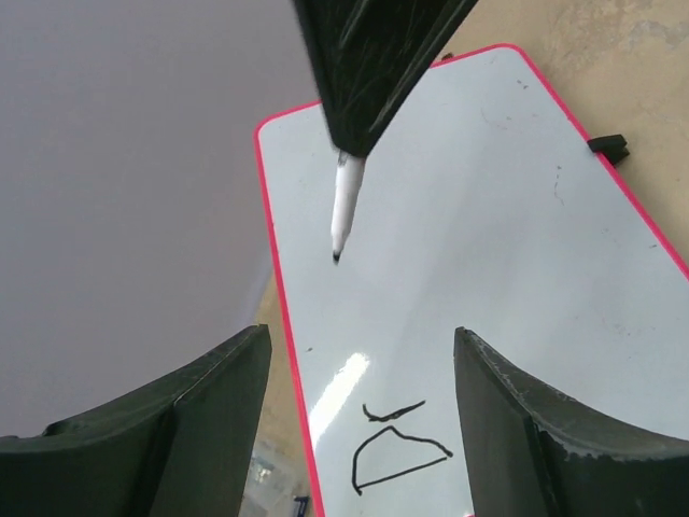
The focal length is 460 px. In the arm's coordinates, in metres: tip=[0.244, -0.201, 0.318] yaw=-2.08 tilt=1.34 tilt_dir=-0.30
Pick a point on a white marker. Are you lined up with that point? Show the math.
White marker: at (349, 175)
Where the gripper would land, going straight down: (626, 413)
Error right in the image ≈ 0.001 m
Error up in the image ≈ 0.058 m
Image right, in the arm's axes = (cos(yaw), sin(yaw)) = (cos(-2.08), sin(-2.08)) = (-0.487, -0.873)
Image up, in the arm's axes = (-sin(yaw), cos(yaw)) = (0.873, -0.487)
Move = error right × image right + error up × image up = 0.001 × (-0.487, -0.873) + 0.058 × (0.873, -0.487) = (0.050, -0.029) m
New position = tip + move = (0.244, -0.201) + (0.050, -0.029) = (0.294, -0.230) m
Distance to move = √(0.050² + (-0.029)²) = 0.058 m
Lined up (within 0.02 m)? 0.058 ≥ 0.02, so no
